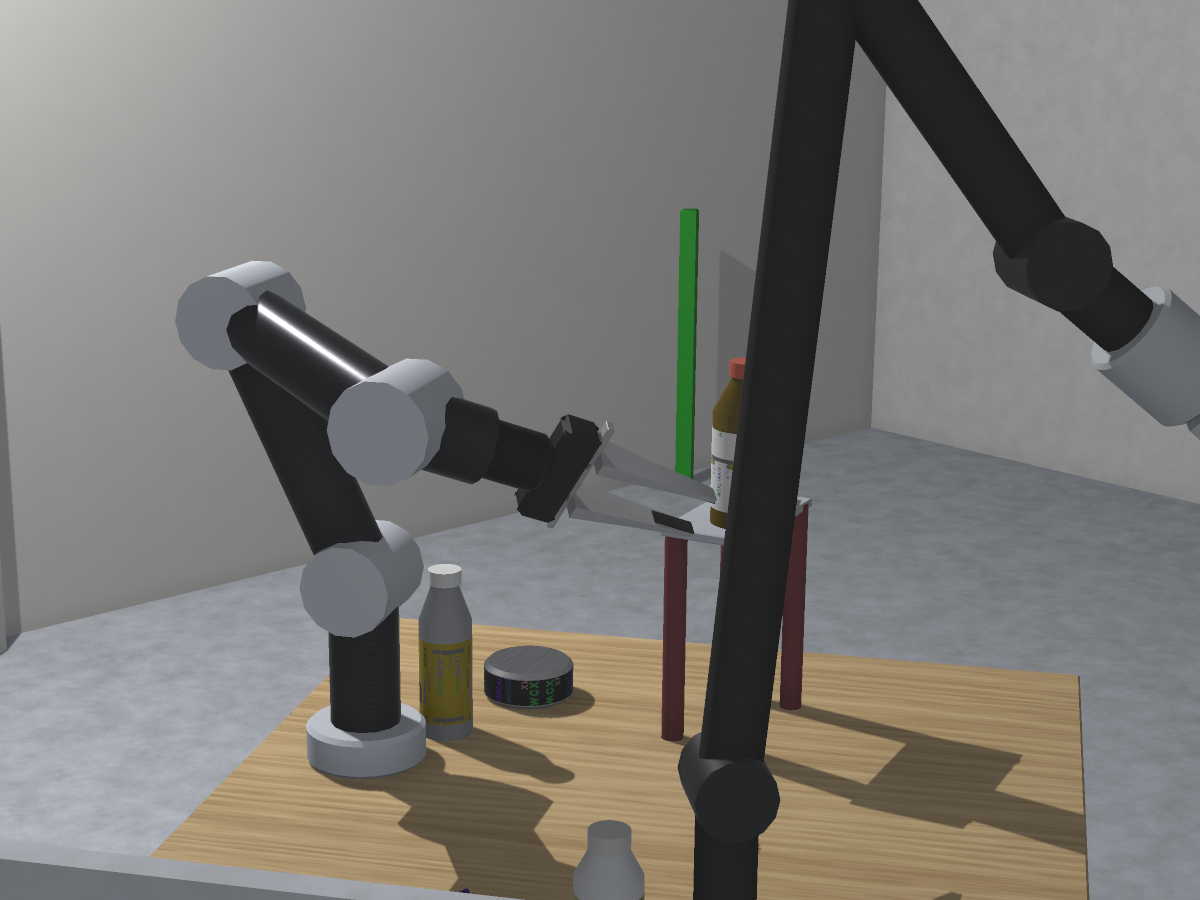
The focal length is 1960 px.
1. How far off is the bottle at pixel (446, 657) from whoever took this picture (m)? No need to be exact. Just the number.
1.7
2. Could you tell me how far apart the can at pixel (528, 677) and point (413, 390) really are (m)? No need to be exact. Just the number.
0.5
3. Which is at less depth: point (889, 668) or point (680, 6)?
point (889, 668)
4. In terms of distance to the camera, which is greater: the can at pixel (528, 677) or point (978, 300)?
point (978, 300)
